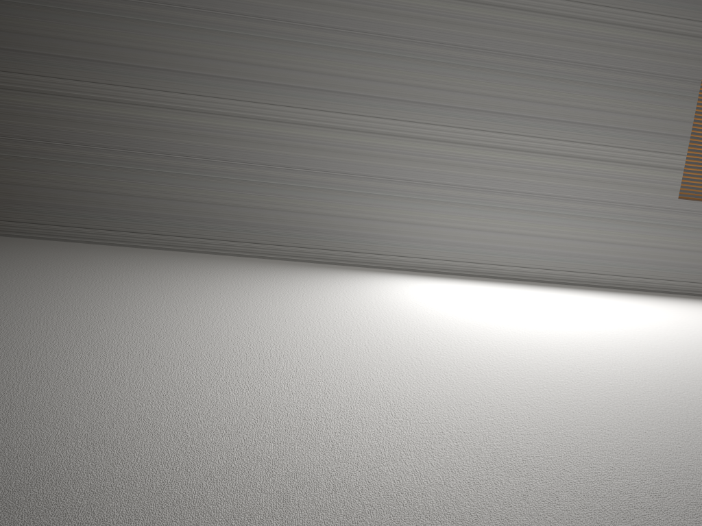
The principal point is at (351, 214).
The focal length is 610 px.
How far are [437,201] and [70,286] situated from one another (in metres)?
2.20

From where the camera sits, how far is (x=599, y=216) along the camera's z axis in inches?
161

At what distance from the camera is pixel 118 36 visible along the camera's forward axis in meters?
3.51

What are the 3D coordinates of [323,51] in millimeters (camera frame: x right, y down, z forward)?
(-164, -993, 3677)

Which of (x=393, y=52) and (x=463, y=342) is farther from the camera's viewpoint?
(x=393, y=52)

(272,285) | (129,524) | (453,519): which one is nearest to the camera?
(129,524)

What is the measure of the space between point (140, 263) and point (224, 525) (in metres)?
2.28

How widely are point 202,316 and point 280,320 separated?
0.34m

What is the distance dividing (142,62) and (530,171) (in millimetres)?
2512

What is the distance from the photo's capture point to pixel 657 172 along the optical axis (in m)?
4.09

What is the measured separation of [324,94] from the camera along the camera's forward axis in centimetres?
372

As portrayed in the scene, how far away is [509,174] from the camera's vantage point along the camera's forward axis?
3954 mm

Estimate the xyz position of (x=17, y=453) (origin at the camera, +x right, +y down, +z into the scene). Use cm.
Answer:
(-82, 59, 149)

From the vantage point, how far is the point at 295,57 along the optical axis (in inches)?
144

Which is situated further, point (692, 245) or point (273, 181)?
point (692, 245)

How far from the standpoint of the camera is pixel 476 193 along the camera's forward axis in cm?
394

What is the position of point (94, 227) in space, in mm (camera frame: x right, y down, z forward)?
(-1553, 80, 3666)

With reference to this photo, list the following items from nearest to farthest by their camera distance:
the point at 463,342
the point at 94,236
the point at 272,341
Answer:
the point at 272,341 → the point at 463,342 → the point at 94,236

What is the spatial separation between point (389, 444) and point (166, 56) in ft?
8.85

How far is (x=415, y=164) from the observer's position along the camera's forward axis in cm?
386

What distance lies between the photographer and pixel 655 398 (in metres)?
2.33

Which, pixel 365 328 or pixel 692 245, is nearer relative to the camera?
pixel 365 328

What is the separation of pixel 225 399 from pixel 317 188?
2.05 metres
